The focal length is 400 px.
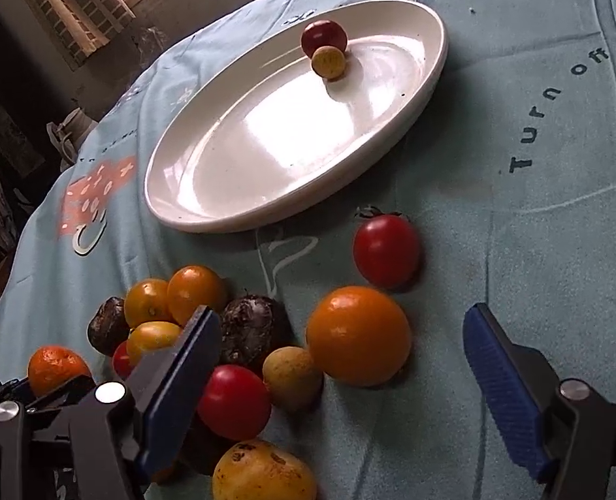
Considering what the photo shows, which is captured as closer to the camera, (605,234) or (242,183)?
(605,234)

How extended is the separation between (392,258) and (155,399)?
0.357 ft

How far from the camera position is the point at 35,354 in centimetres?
22.2

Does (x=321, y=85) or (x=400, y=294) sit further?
(x=321, y=85)

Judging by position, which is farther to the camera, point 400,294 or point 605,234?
point 400,294

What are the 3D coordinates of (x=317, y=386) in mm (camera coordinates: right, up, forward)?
(3, -56, 158)

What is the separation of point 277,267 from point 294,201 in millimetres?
36

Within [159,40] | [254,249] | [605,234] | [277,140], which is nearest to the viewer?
[605,234]

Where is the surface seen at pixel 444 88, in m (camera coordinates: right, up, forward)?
(0.083, 0.099, 0.223)

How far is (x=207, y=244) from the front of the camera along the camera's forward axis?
0.869 feet

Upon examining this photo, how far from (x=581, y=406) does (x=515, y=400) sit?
0.015 m

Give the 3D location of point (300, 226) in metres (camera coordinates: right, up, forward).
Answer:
(-0.004, 0.013, 0.226)

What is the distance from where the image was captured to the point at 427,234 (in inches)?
6.89

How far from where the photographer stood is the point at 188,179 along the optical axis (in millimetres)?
316

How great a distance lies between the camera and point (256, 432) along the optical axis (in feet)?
0.473

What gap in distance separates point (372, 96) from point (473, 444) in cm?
22.4

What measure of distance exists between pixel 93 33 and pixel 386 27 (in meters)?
1.168

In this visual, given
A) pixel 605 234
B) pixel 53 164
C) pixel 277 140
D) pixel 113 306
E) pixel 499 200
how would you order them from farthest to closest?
pixel 53 164, pixel 277 140, pixel 113 306, pixel 499 200, pixel 605 234

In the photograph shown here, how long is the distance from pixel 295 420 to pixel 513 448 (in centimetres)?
10.8

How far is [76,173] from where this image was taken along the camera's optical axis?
506mm

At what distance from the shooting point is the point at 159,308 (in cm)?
21.9

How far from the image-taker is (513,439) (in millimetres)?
70

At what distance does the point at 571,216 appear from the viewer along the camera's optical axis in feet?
0.442
